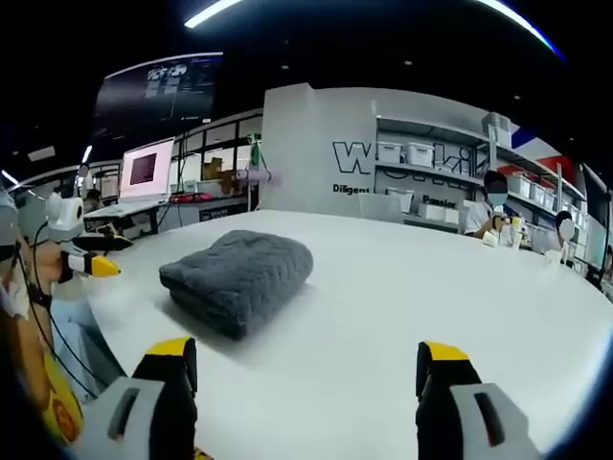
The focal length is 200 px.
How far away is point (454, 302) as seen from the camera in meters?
0.285

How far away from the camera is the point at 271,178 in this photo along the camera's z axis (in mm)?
2856

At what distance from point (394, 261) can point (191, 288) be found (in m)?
0.462

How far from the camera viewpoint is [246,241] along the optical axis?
0.326 m

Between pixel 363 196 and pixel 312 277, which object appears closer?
pixel 312 277

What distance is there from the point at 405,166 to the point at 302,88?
1.965 m

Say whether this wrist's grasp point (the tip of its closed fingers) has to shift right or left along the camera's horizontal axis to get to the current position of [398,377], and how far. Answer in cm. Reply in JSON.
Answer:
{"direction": "right", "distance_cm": 8.0}

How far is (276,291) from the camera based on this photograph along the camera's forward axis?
0.237 metres

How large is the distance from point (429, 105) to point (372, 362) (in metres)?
3.294

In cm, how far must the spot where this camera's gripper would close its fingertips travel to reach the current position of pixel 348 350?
10.3

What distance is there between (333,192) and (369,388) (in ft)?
9.234

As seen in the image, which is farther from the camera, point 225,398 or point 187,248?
point 187,248

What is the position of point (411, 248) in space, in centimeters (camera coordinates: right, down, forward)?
(34.2, 0.9, 60.9)

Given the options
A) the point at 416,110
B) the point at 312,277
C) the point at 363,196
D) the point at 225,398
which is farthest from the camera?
the point at 416,110

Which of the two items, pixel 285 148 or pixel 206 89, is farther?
pixel 285 148

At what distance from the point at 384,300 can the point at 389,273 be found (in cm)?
12.0

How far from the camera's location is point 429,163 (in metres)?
1.713

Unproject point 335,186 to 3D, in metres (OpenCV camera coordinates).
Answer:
(0.392, -0.845, 2.767)

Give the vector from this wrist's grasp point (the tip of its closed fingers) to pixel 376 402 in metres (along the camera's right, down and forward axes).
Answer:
(0.050, 0.084, 0.004)

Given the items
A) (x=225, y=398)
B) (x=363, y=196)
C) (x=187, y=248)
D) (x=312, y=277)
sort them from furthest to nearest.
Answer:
(x=363, y=196)
(x=187, y=248)
(x=312, y=277)
(x=225, y=398)

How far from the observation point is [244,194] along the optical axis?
9.547ft

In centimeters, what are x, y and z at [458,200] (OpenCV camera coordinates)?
(210.6, -63.4, 221.2)

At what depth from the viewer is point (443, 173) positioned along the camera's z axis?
1684 millimetres

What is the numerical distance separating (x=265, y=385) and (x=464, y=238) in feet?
3.779

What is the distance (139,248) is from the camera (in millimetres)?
472

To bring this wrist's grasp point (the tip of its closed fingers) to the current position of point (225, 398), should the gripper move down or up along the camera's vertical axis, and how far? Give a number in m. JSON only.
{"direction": "down", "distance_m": 0.078}

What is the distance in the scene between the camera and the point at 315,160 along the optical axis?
2730 mm
